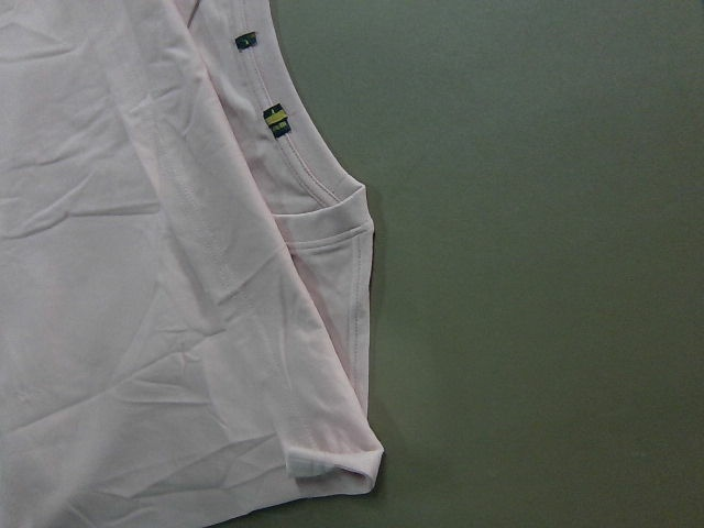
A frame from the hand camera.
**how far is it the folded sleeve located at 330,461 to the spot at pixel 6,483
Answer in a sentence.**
A straight line from the folded sleeve located at 330,461 to the spot at pixel 6,483 would be 9.4 inches long.

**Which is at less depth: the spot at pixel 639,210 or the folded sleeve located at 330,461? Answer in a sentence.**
Checking the spot at pixel 639,210 against the folded sleeve located at 330,461, the one with less depth is the spot at pixel 639,210.

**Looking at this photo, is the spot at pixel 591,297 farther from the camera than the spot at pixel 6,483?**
no

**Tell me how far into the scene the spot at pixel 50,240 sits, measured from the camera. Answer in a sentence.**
In this image, the depth of the spot at pixel 50,240 is roughly 13.2 inches.

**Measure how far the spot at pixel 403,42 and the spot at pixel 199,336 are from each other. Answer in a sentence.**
The direct distance between the spot at pixel 403,42 and the spot at pixel 199,336 works out to 8.1 inches.

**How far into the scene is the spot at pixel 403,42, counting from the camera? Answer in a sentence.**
The distance from the camera to the spot at pixel 403,42 comes out to 10.7 inches.

